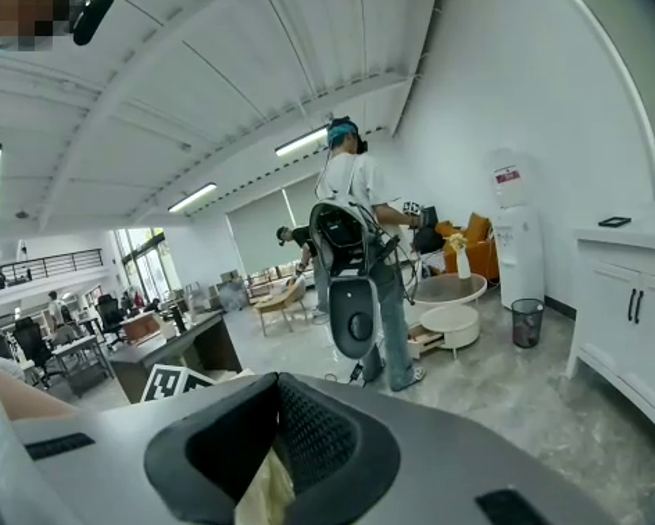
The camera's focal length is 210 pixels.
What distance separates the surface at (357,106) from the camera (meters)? 2.919 meters
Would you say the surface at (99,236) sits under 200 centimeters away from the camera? No
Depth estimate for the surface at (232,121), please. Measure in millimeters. 2228 millimeters
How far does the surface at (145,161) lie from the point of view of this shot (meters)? 2.026 meters
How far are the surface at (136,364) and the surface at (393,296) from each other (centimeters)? 143.1 centimeters
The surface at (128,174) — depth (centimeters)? 203.0 centimeters
